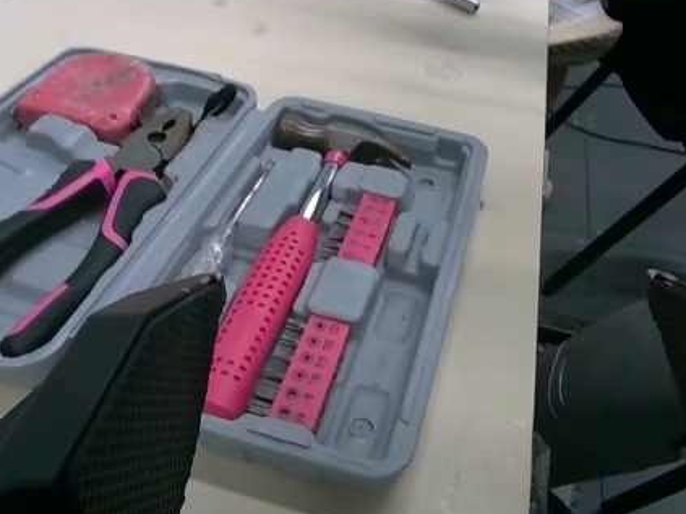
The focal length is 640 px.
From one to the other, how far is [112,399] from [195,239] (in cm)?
20.8

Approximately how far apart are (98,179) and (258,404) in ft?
0.433

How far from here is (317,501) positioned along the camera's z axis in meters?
0.204

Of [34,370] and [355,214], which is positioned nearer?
[34,370]

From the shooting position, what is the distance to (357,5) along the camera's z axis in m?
0.473

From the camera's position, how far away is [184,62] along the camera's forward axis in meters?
0.403

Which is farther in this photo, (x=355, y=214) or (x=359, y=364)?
(x=355, y=214)

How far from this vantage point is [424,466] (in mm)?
215

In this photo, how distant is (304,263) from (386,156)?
0.088 meters

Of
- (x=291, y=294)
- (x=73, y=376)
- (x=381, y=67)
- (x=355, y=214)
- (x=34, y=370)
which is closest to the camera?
(x=73, y=376)

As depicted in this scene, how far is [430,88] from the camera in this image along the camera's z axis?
0.392 meters

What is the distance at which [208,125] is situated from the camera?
1.070ft

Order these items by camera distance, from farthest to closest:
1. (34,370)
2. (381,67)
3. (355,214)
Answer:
(381,67)
(355,214)
(34,370)

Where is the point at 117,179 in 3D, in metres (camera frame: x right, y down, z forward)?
(-0.103, -0.036, 0.296)

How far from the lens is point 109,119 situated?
0.321 meters

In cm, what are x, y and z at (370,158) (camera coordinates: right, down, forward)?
(1.4, -5.1, 32.2)

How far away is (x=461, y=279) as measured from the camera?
0.906 ft

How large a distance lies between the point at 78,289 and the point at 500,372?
0.164m

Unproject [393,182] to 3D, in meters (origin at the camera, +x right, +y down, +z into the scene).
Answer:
(0.024, -0.036, 0.298)

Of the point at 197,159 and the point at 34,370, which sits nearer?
the point at 34,370

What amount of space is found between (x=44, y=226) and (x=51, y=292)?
0.038 m

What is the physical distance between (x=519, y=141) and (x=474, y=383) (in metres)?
0.168

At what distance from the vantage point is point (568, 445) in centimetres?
43.7
